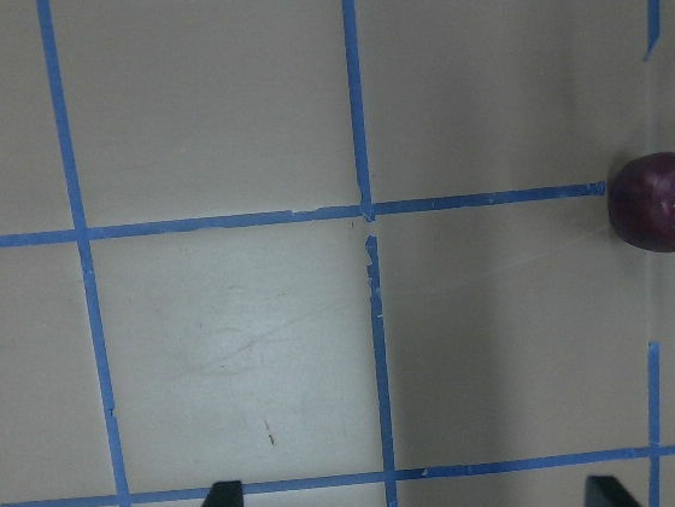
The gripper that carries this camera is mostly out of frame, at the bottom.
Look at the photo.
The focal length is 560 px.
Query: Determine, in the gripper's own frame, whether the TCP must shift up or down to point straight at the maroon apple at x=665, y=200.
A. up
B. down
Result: A
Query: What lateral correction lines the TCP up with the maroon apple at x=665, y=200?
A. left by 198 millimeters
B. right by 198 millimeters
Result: B
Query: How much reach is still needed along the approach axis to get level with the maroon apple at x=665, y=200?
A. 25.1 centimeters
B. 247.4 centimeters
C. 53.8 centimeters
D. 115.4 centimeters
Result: A
